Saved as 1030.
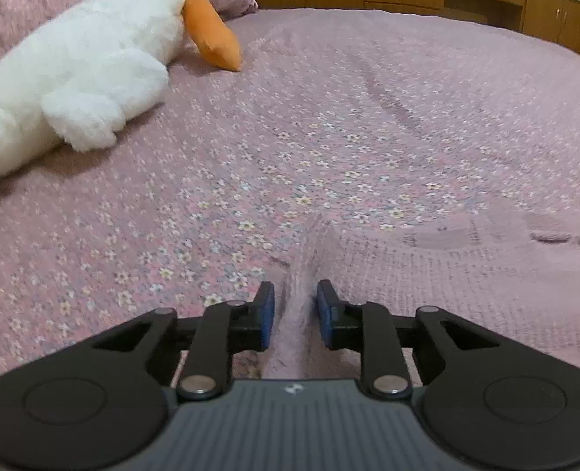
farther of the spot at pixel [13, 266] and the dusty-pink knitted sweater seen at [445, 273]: The spot at pixel [13, 266]
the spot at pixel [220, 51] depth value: 0.490 metres
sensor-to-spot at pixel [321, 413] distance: 0.053 metres
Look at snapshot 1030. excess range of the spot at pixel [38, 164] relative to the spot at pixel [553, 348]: 0.213 metres
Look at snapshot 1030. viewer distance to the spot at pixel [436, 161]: 0.290 metres
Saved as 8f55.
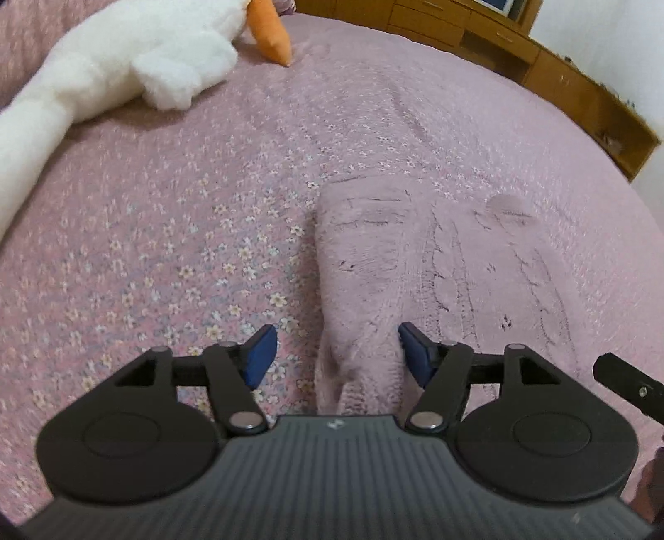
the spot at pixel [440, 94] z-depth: 0.615 metres
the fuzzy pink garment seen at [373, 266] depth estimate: 0.179 metres
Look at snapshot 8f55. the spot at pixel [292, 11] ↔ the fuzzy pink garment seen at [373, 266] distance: 1.496 metres
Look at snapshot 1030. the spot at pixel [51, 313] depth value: 0.185 metres
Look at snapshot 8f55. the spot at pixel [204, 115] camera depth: 0.360 metres
